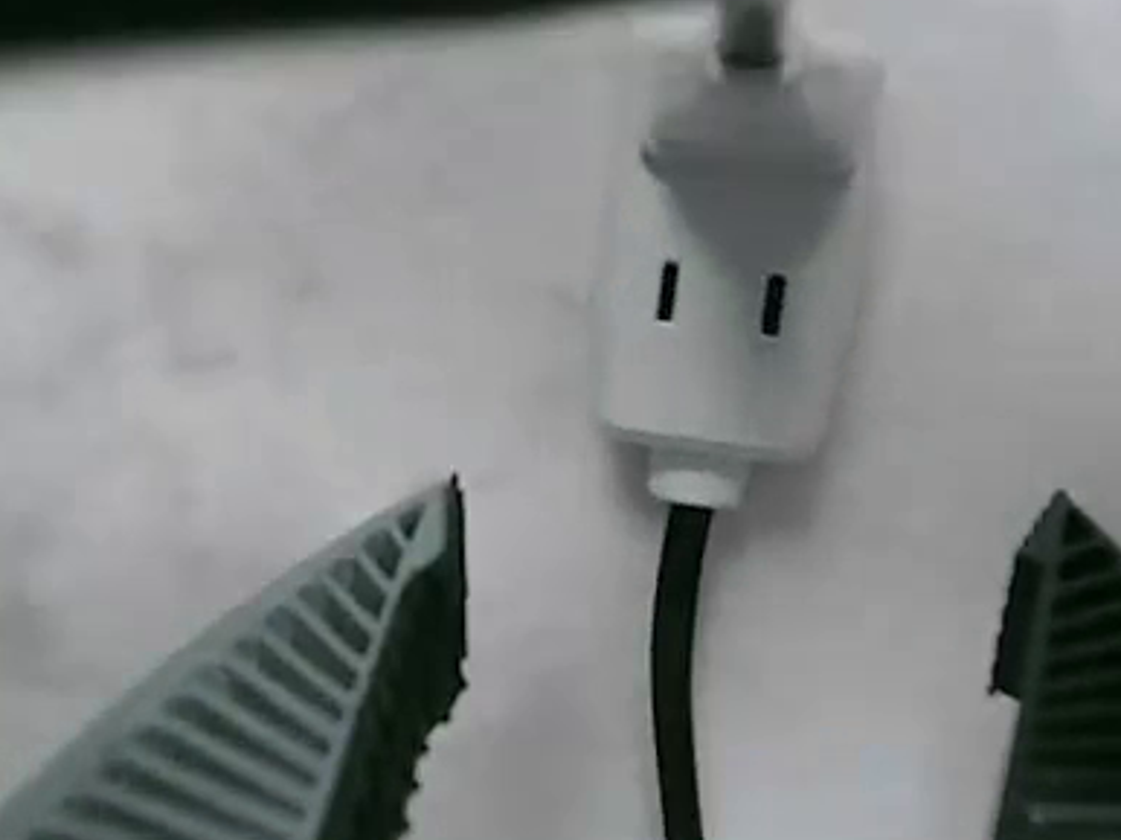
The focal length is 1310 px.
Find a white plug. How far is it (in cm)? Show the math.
Position in the image: (730, 280)
Edges: (709, 507), (748, 72)
Apparent size = sqrt((748 - 709)^2 + (507 - 72)^2) = 437 px
Real size ≈ 5.4 cm
Depth = focal length * real size / apparent size = 1310 * 5.4 / 437 = 16.2 cm
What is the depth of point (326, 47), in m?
0.176
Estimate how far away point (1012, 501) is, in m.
0.164
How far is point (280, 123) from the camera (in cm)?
17.7
